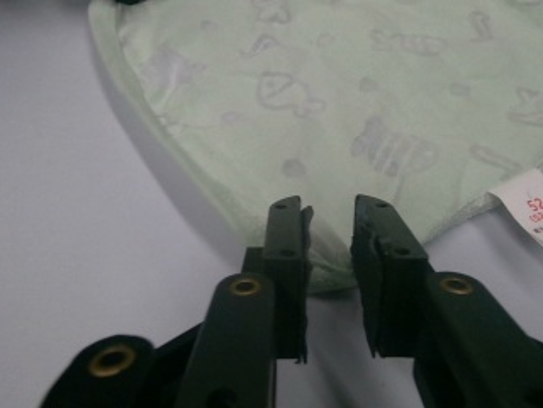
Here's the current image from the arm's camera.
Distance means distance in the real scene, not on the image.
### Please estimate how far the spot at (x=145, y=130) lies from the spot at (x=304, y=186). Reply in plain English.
Straight-line distance, the spot at (x=145, y=130) to the spot at (x=304, y=186): 70 mm.

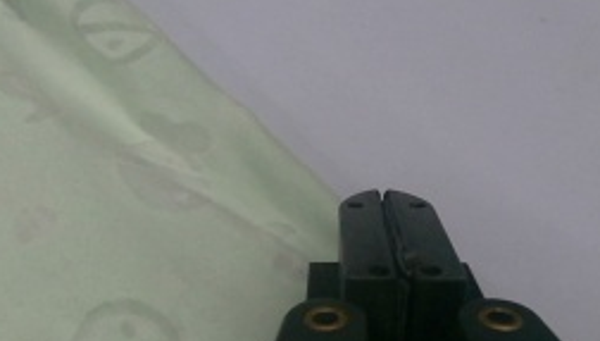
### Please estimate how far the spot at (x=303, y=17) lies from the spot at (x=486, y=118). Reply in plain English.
Straight-line distance, the spot at (x=303, y=17) to the spot at (x=486, y=118): 63 mm.

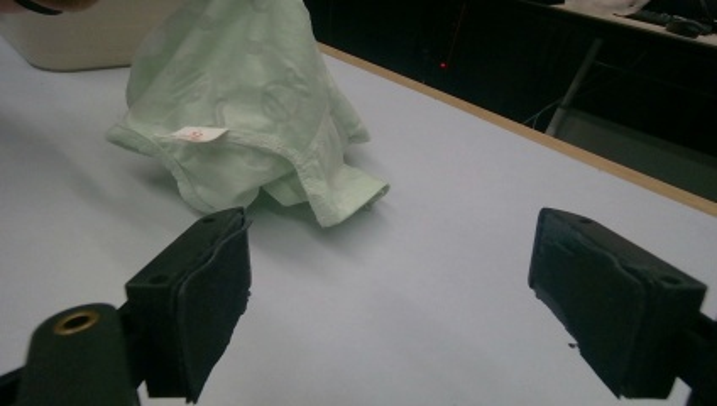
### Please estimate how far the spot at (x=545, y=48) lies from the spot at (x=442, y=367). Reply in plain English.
Straight-line distance, the spot at (x=545, y=48) to the spot at (x=442, y=367): 1737 mm.

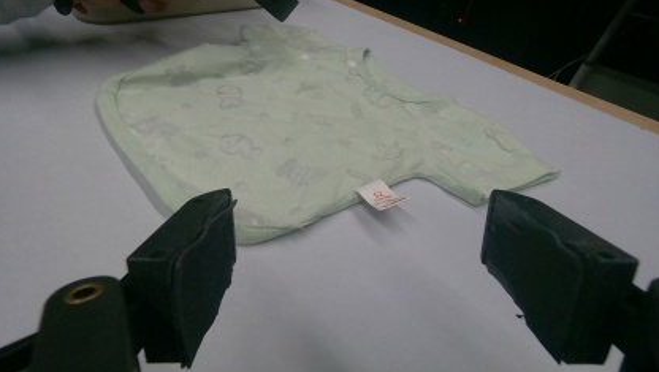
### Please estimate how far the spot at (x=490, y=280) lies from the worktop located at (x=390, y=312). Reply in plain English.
Straight-line distance, the spot at (x=490, y=280) to the worktop located at (x=390, y=312): 58 mm.

